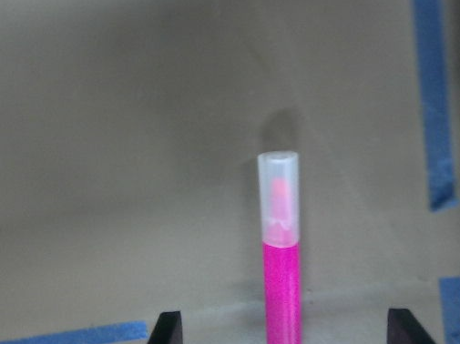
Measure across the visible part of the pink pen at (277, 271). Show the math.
True size ≈ 1.5 cm
Endpoints: (264, 272), (299, 270)
Size in the image = √((299 - 264)² + (272 - 270)²) = 35 px
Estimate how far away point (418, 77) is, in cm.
15.7
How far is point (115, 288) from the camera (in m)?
0.19
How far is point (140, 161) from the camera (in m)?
0.18
